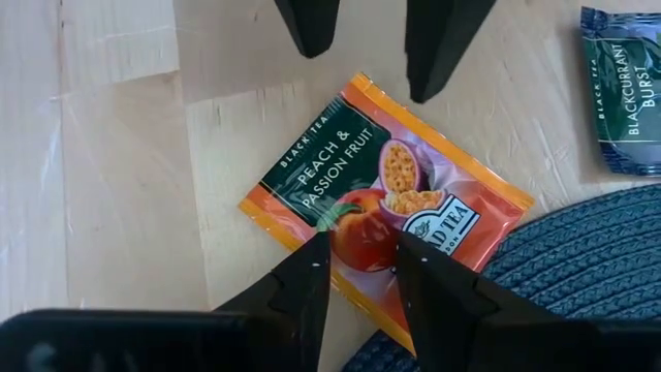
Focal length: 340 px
> To swap the blackcurrant sachet seen at x=625, y=87 and the orange sachet seen at x=351, y=221, which way should someone at the camera slide the orange sachet seen at x=351, y=221, left or right?
right
> If a text caption were centered exactly between the orange sachet seen at x=351, y=221 and the blackcurrant sachet seen at x=625, y=87, on which side of the caption would the orange sachet seen at x=351, y=221 be: right or left?
left
> Sweeping your gaze down the frame from its upper edge, which would you notice first, the orange sachet seen at x=351, y=221 or the blackcurrant sachet seen at x=625, y=87?
the blackcurrant sachet
